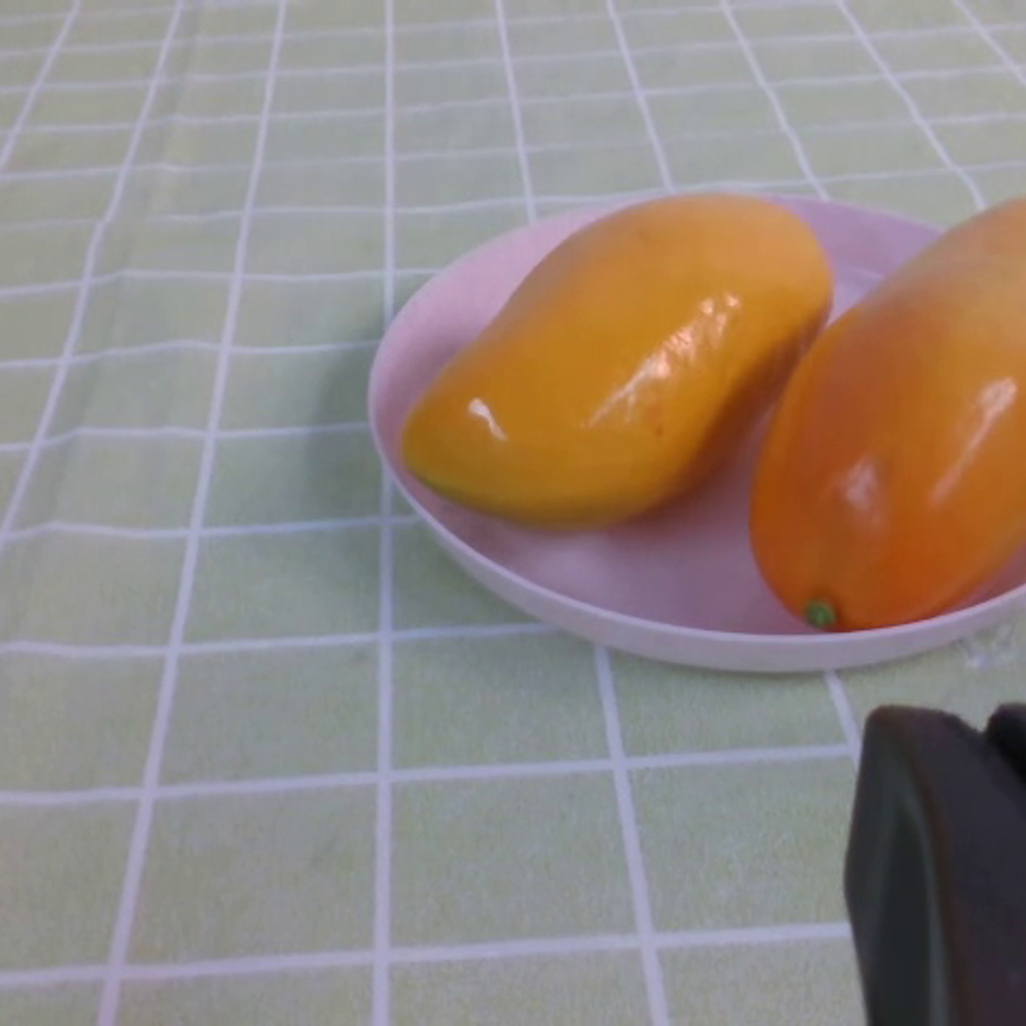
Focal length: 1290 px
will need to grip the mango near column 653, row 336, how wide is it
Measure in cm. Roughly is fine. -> Around 6 centimeters across.
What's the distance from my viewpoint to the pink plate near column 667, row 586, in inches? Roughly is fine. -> 11 inches, roughly.
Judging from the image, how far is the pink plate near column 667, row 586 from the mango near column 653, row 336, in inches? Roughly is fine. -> ~2 inches
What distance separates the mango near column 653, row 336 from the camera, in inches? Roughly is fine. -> About 11 inches.
